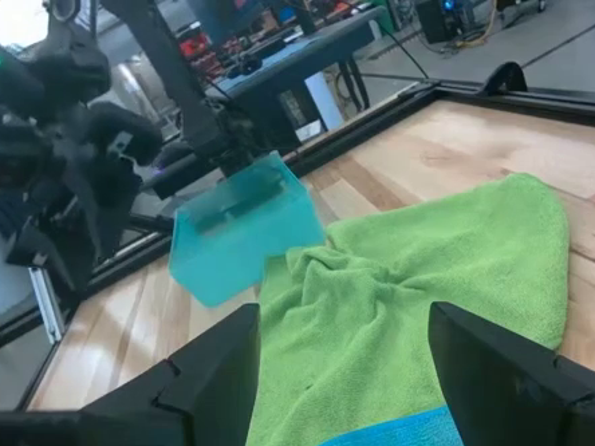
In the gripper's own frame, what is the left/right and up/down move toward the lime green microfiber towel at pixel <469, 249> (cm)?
You'd move 13.1 centimetres right and 7.8 centimetres down.
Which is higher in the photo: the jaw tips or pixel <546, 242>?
In the photo, pixel <546, 242> appears higher than the jaw tips.
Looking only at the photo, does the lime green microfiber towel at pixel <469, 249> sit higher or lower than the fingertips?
In the photo, the lime green microfiber towel at pixel <469, 249> appears higher than the fingertips.
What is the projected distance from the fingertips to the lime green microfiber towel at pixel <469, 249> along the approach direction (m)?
Roughly 0.247 metres.
